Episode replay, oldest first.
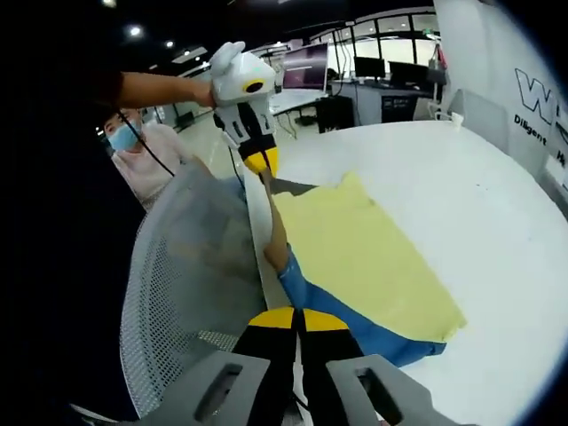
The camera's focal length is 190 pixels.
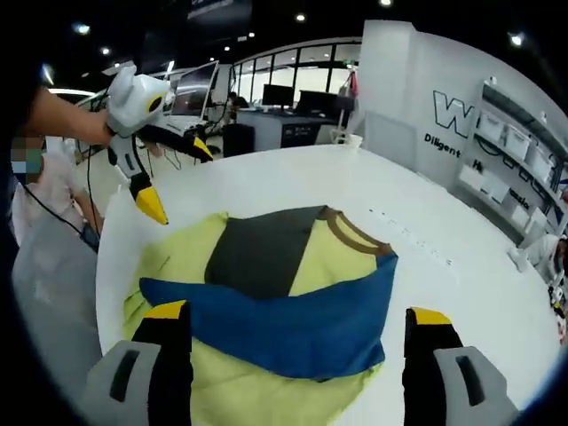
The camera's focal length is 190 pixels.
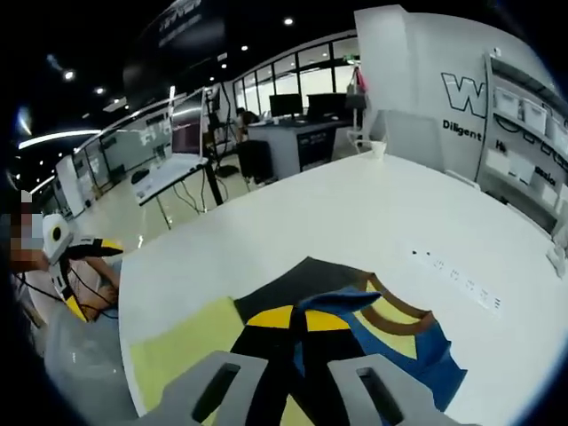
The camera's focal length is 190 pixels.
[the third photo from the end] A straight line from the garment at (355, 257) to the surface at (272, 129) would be 227 millimeters long.
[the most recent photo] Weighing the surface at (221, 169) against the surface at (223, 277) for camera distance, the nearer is the surface at (223, 277).
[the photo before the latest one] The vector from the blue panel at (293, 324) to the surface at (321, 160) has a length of 614 millimeters.
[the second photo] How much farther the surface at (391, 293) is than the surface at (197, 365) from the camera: 106 millimeters.
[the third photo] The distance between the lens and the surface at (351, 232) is 385 millimeters.
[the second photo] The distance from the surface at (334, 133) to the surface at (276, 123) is 786 millimeters.
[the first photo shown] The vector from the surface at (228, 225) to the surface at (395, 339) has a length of 315 millimeters.
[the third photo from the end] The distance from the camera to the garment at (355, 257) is 267 millimeters.
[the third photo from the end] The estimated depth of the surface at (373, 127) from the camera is 626 millimeters.
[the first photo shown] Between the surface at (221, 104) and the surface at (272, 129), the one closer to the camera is the surface at (221, 104).
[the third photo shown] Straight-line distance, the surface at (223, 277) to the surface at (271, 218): 196 millimeters.
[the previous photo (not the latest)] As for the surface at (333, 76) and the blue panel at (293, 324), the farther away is the surface at (333, 76).
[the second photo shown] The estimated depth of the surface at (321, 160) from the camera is 674 millimeters.
